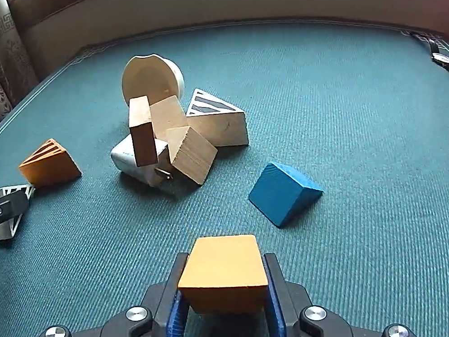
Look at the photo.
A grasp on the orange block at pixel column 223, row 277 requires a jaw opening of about 0.030 m.
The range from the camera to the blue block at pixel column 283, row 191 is 0.154 m.
